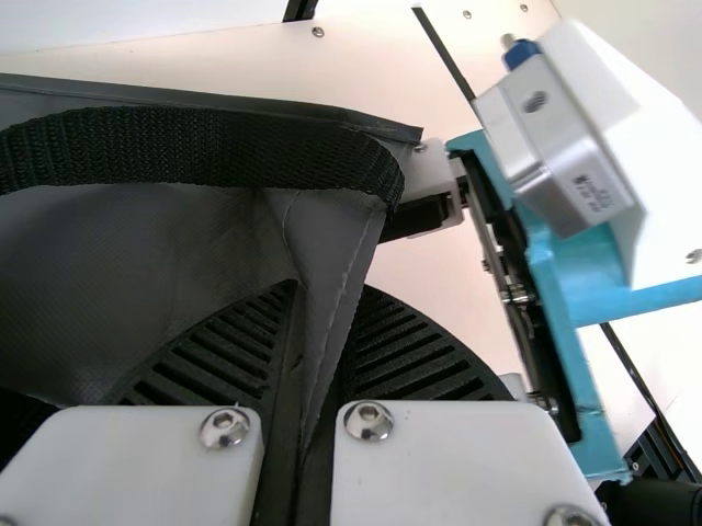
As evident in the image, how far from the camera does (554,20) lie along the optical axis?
70.2cm

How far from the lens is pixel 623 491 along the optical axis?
17.62 inches

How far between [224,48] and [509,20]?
0.46 m

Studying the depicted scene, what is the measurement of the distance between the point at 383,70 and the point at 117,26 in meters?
0.28

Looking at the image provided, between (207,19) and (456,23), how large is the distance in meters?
0.35

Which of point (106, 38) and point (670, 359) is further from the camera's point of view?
point (670, 359)

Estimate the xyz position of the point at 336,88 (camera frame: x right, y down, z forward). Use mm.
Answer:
(-16, -186, 472)

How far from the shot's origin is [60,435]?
6.7cm

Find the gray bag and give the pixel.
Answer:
(144,274)

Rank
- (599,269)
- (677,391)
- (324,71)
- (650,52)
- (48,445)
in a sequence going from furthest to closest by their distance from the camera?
(650,52) > (677,391) > (324,71) > (599,269) > (48,445)

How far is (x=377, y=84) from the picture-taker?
1.636 feet

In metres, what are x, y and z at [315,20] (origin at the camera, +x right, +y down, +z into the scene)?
(-0.041, -0.273, 0.490)

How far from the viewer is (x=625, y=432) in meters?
0.49

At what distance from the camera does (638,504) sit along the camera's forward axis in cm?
42.4

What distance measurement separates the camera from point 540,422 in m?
0.07

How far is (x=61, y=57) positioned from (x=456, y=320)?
1.424 feet

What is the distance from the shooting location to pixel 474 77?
1.879ft

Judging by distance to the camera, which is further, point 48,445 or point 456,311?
point 456,311
